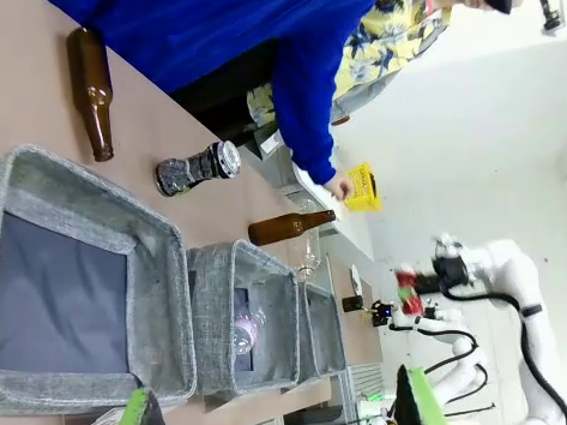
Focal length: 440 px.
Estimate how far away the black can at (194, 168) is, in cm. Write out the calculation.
True size: about 13.6 cm
Opposite edges: (155, 181), (239, 155)
Size in pixels = sqrt((239 - 155)^2 + (181 - 155)^2) = 88 px
Depth = focal length * true size / size in pixels = 440 * 13.6 / 88 = 68.0 cm
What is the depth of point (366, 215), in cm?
310.3
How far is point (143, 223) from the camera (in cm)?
52.5
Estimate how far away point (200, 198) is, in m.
0.782
